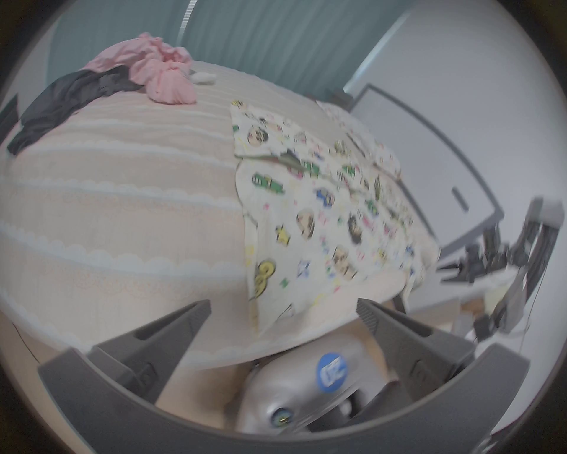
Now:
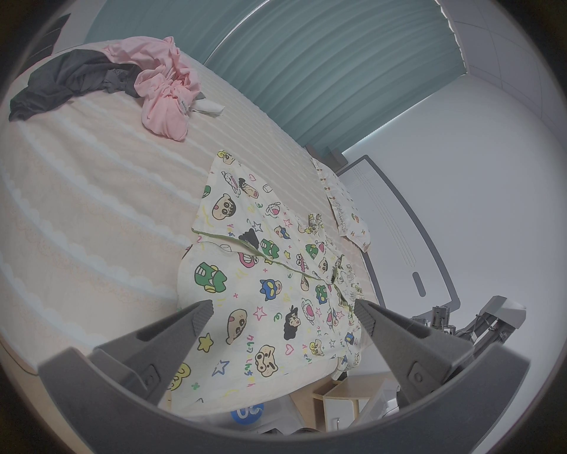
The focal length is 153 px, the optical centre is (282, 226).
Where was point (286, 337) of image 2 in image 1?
[354, 242]
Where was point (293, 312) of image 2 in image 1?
[352, 220]
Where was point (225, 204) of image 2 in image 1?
[257, 132]
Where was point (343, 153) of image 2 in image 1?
[344, 90]
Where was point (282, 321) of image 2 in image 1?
[345, 227]
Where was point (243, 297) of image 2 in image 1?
[303, 202]
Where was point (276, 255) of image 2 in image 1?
[319, 173]
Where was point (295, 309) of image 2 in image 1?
[353, 217]
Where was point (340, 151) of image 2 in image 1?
[341, 88]
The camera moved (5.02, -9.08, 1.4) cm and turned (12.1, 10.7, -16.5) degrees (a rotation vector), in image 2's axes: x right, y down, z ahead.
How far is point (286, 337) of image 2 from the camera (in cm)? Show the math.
Match in image 1: (354, 242)
Lens distortion: too large to triangulate
Depth ≈ 23.6 cm
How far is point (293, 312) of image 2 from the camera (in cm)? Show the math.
Match in image 1: (352, 220)
Lens distortion: too large to triangulate
Depth ≈ 27.7 cm
